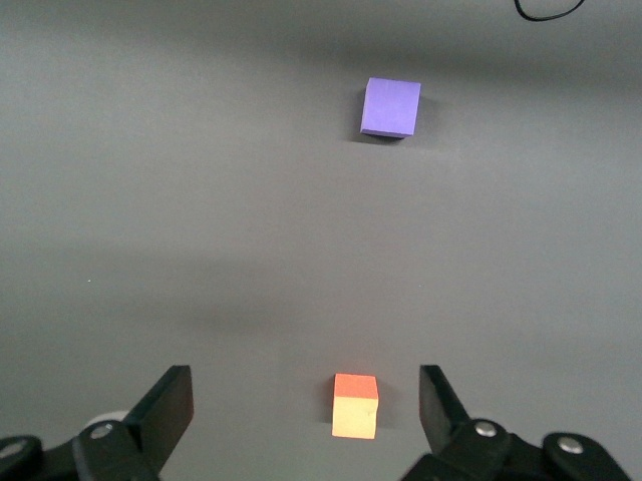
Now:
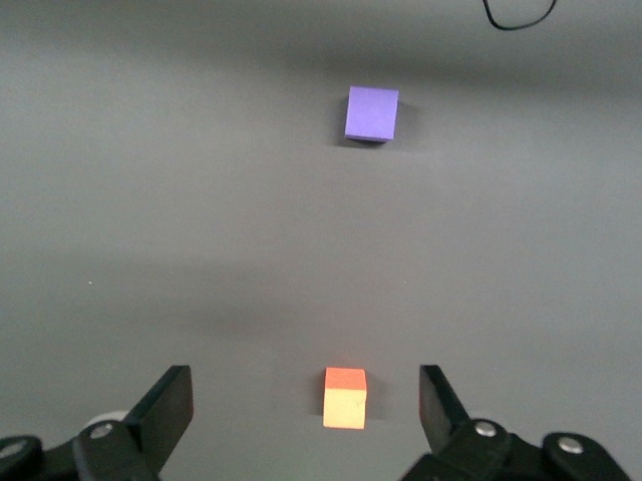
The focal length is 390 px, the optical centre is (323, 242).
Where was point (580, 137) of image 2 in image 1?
[609, 136]
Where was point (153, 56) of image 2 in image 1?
[159, 43]
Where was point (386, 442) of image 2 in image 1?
[396, 452]
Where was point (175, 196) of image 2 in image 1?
[179, 192]
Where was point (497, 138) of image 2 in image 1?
[521, 136]
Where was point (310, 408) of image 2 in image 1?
[318, 415]
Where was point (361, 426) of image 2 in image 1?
[372, 436]
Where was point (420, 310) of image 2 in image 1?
[436, 315]
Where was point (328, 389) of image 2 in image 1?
[337, 396]
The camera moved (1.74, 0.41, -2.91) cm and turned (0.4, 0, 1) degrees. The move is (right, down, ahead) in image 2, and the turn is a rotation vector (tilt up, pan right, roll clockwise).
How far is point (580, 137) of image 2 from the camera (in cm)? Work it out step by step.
In image 1: (609, 136)
Lens distortion: small
Without the rotation = (609, 136) rotated by (-0.4, 0, -1) degrees = (607, 134)
Shift in x = 607 - 580 = 27 px
Pixels from centre = 607 - 323 = 284 px
Depth = (focal length · move right - pixels from centre · move ahead) / shift = (390 · 1.74 - 284 · (-2.91)) / 27 = (678.6 - (-826.44)) / 27 = 1505.04 / 27 = 55.7 cm
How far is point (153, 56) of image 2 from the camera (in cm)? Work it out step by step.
In image 1: (159, 43)
Lens distortion: small
Without the rotation = (159, 43) rotated by (-0.4, 0, -1) degrees = (156, 49)
Shift in y = 49 - 56 = -7 px, too small to triangulate
Estimated depth ≈ 54.7 cm
